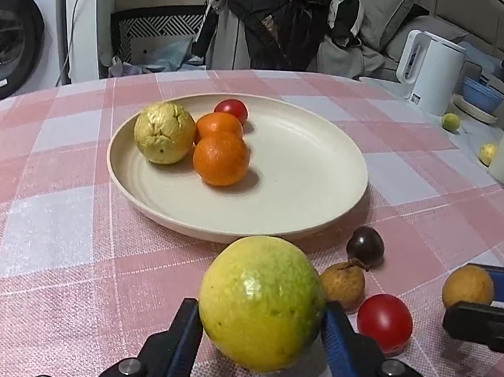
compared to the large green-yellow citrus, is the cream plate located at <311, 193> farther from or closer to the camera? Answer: Farther.
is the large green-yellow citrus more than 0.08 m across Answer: No.
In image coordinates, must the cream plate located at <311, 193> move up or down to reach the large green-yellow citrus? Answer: Down.
